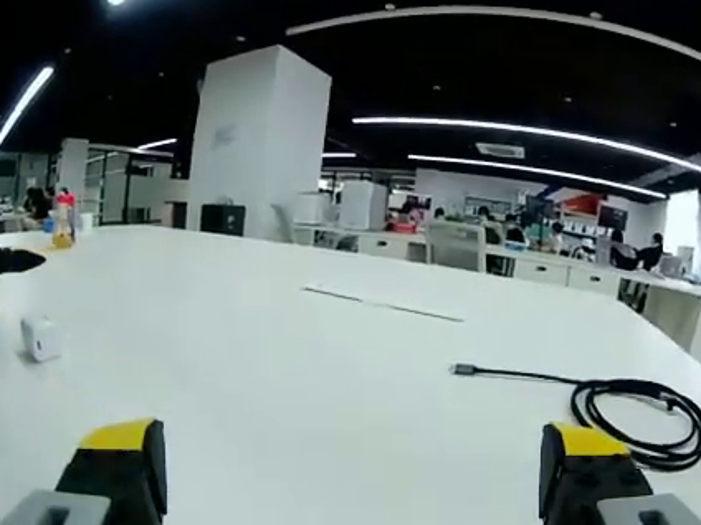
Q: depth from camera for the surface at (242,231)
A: 325.9 centimeters
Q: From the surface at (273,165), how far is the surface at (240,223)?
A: 67.5 centimeters
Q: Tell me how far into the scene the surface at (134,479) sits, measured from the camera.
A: 6.3 centimeters
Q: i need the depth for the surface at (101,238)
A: 114.3 centimeters
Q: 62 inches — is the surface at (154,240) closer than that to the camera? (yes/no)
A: Yes
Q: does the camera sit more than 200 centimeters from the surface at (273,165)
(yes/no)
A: Yes
